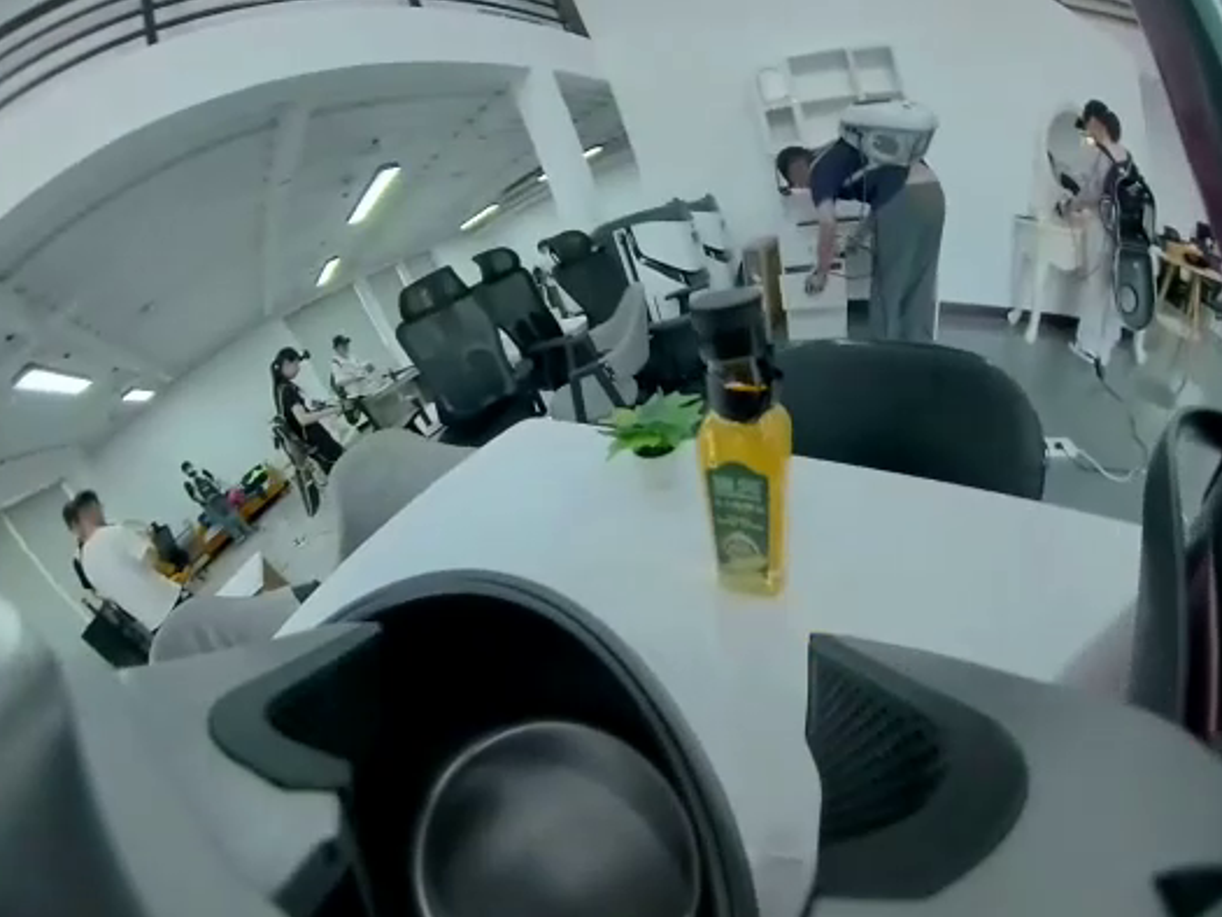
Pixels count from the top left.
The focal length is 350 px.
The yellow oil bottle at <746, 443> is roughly 4.8 centimeters across.
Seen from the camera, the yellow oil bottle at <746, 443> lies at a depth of 17.2 centimeters.
